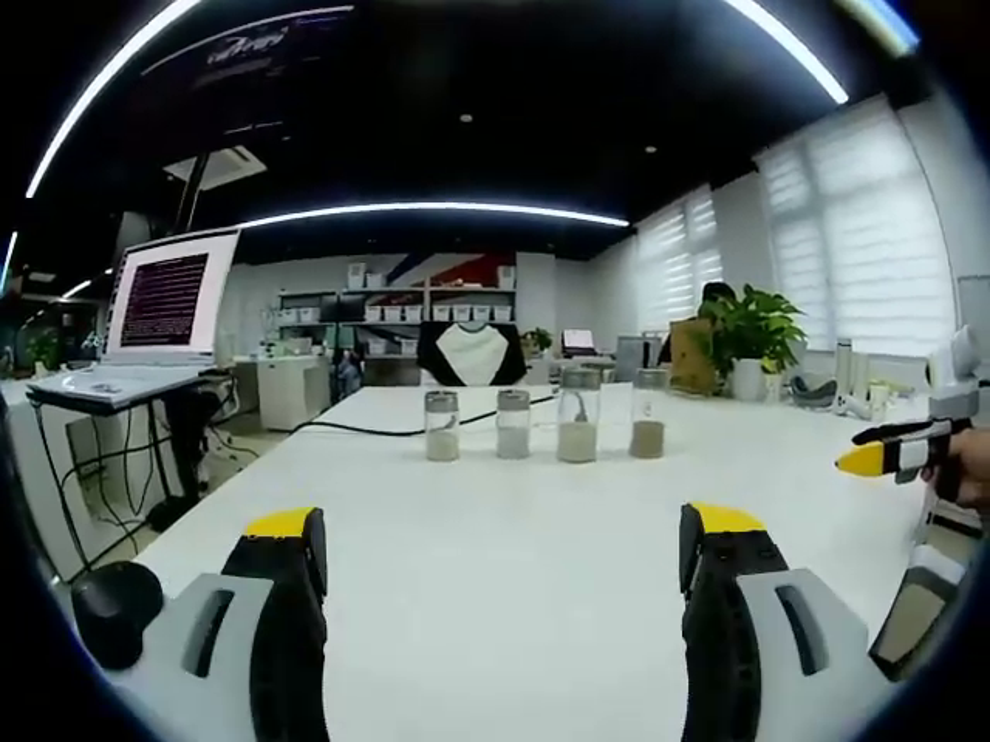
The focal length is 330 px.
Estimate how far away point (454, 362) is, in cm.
131.2
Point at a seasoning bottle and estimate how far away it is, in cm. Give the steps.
Pixel: (579, 405)
Edges: (558, 414), (597, 416)
Size in pixels = √((597 - 558)² + (416 - 414)²) = 39 px
Actual size ≈ 5.0 cm
Depth = focal length · actual size / size in pixels = 330 · 5.0 / 39 = 42.3 cm
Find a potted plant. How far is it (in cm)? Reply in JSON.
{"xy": [754, 328], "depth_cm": 72.8}
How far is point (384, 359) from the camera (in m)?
4.814
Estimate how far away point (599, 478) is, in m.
0.351
